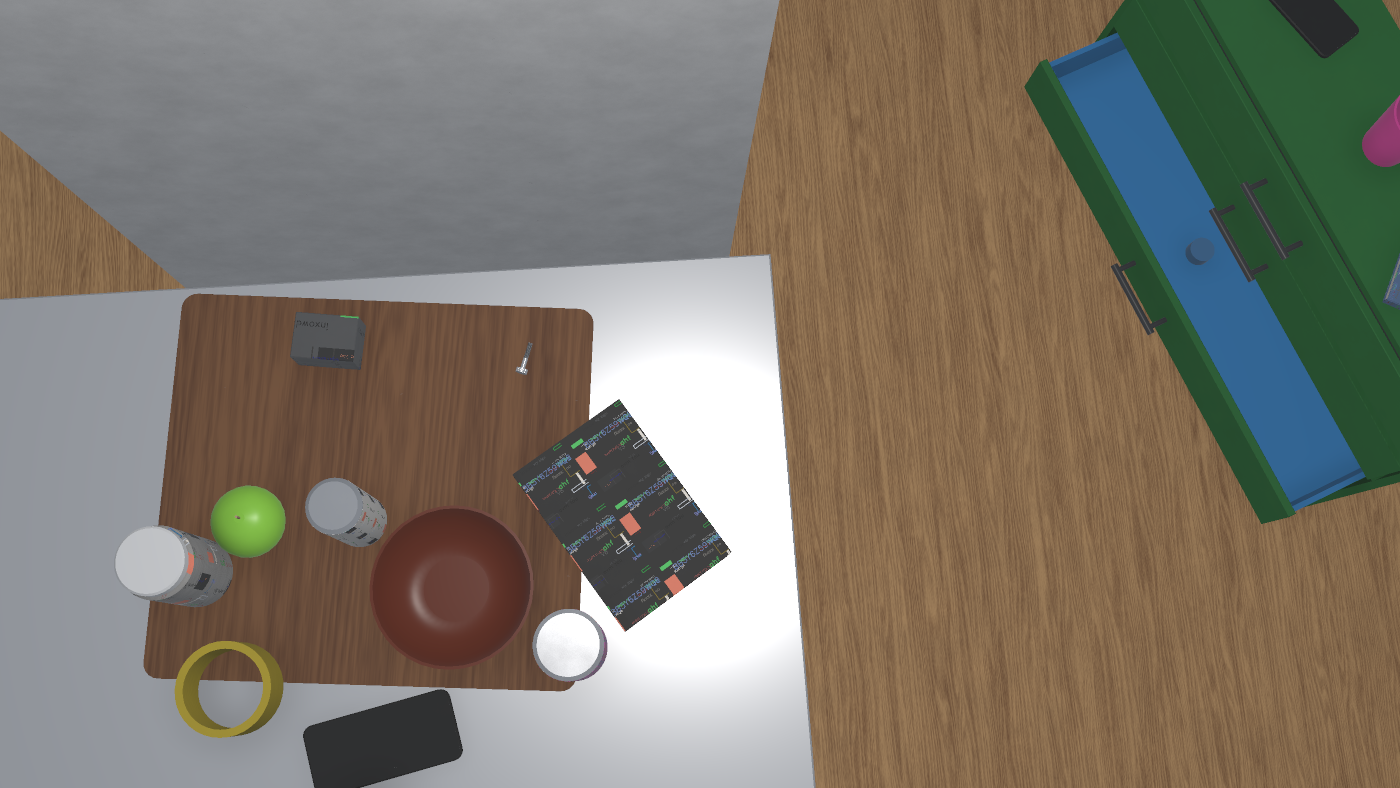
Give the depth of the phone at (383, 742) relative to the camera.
1.39 m or so.
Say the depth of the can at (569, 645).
Roughly 1.30 m from the viewpoint.
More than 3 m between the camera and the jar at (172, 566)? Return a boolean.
false
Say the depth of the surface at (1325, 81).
About 1.89 m.
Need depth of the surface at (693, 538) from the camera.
About 1.42 m from the camera.
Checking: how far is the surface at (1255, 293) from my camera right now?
2.17 m or so.
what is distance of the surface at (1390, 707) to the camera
Looks like 2.28 m.
